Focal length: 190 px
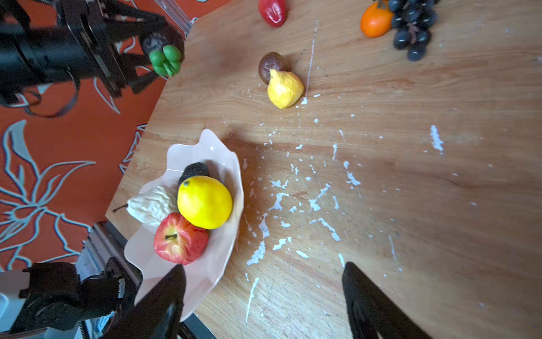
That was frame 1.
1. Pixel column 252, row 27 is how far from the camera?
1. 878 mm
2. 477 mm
2
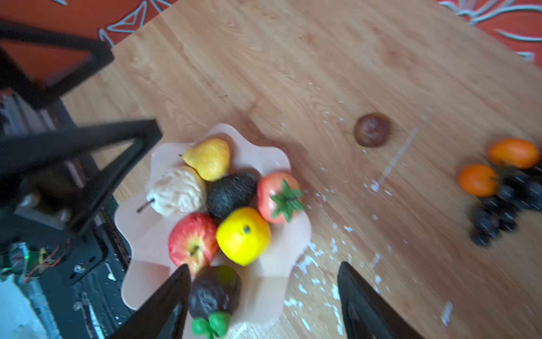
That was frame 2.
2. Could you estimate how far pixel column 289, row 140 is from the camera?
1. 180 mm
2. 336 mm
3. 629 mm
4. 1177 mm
2
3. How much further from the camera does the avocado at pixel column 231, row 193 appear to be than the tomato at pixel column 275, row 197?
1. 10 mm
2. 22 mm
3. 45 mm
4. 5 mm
3
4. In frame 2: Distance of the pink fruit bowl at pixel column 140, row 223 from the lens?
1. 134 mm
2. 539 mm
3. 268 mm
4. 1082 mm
3
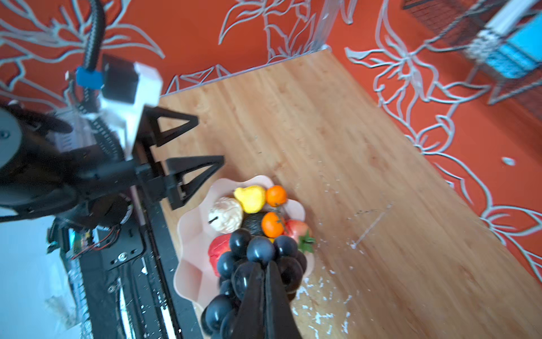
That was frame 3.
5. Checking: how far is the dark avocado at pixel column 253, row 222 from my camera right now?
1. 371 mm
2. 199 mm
1
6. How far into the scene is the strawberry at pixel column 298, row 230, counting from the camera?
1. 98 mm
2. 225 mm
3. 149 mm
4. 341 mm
4
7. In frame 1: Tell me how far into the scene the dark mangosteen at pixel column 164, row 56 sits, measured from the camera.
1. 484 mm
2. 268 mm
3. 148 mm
2
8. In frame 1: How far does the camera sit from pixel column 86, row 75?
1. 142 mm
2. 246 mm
2
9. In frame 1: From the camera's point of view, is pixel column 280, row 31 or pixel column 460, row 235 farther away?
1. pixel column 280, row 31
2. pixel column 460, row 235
1
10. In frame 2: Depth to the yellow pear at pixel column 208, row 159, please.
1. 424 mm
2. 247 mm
2
